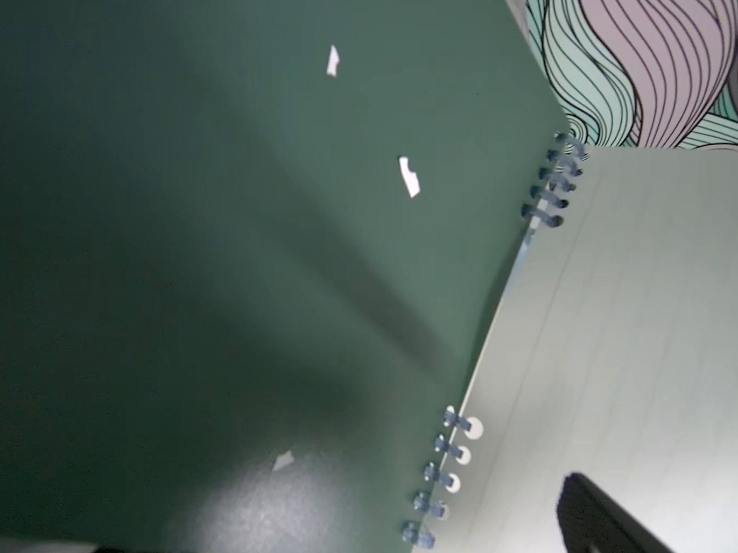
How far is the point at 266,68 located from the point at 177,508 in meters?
0.097

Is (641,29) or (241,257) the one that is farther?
(641,29)

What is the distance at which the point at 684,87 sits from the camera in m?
0.498

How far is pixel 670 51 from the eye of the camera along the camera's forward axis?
46.5 centimetres

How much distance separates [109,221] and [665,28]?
62.9 centimetres

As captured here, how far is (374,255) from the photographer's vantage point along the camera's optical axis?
0.379 feet

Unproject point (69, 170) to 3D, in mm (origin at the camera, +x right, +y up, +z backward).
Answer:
(-51, 17, -64)

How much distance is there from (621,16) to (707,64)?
13.6cm

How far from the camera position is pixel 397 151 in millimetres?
116

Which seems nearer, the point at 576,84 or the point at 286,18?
the point at 286,18

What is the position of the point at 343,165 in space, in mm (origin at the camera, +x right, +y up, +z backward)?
(-7, 29, -103)

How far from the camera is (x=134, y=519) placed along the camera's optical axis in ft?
0.245

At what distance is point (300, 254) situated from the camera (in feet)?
0.318

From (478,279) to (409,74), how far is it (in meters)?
0.083

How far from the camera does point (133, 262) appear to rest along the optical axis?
0.072 meters

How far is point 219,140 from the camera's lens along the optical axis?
0.261ft

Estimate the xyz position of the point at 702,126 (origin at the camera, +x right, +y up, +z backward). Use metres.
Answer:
(0.506, 0.213, -0.538)

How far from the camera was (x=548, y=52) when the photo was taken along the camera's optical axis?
1.666 feet

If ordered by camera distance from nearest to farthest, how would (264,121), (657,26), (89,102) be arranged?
1. (89,102)
2. (264,121)
3. (657,26)

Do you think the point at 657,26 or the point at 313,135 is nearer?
the point at 313,135

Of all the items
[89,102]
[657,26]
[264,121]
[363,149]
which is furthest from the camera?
[657,26]

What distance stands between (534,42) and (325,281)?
55.6 cm

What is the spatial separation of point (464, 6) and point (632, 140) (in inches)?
24.62
